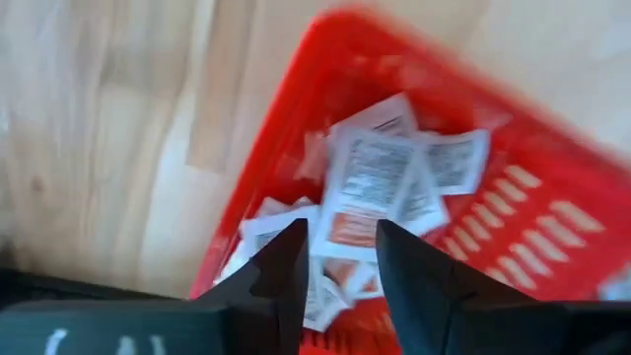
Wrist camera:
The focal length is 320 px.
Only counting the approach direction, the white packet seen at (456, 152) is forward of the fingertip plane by 2 cm.
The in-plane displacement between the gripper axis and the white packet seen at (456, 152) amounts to 4 cm to the right and 2 cm up.
